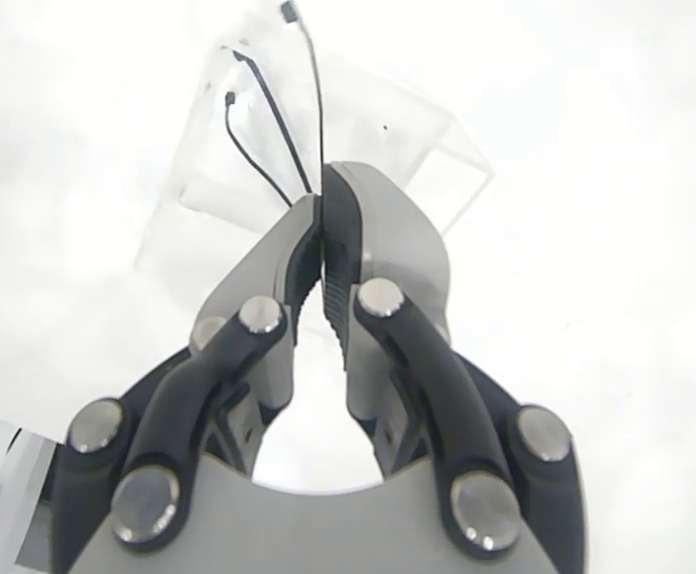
the spot at pixel (x=582, y=355) ↔ the spot at pixel (x=332, y=42) distance (centimetres) ... 22
the spot at pixel (x=332, y=42) z-depth (centimetres) ... 14
the spot at pixel (x=332, y=110) depth from viewpoint (centimetres) ... 16
